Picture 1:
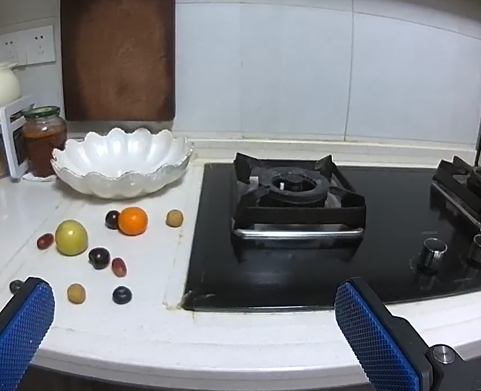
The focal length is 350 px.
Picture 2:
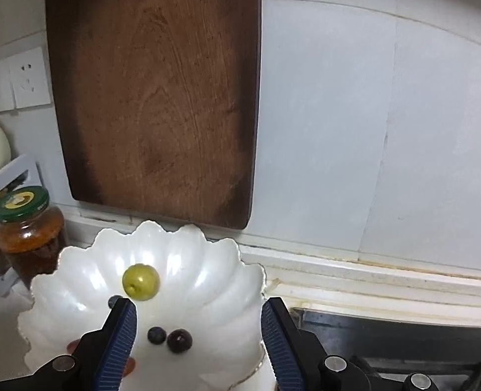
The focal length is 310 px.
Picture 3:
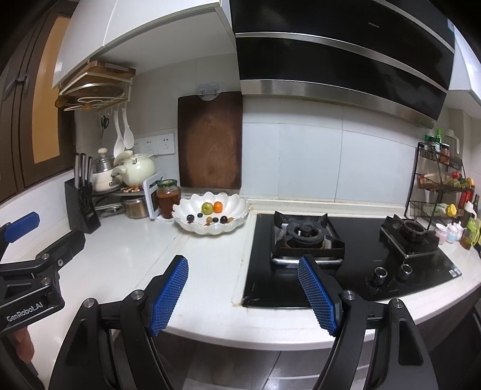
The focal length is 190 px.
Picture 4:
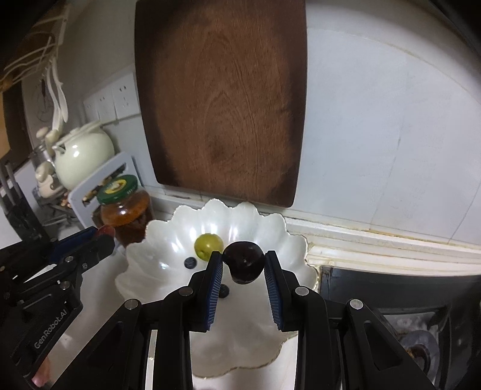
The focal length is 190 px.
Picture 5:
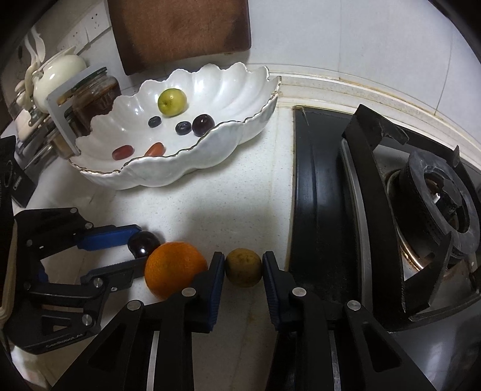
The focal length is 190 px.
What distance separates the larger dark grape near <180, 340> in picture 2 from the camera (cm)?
29.5
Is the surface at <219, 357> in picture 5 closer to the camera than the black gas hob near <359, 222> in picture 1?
Yep.
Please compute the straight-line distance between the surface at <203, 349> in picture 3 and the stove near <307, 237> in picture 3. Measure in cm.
40.7
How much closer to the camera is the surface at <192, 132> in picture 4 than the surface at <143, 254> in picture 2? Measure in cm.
14.9
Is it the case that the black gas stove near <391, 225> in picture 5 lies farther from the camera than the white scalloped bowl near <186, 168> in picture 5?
Nope.
